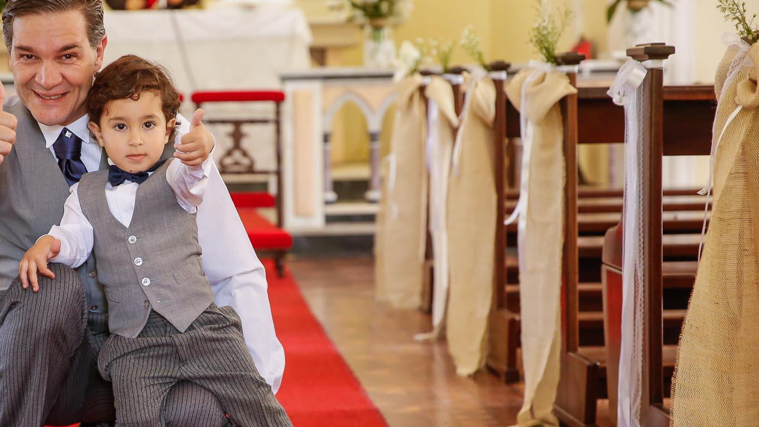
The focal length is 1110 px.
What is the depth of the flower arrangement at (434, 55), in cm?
560.5
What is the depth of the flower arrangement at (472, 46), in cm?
498.8
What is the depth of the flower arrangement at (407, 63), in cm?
615.6
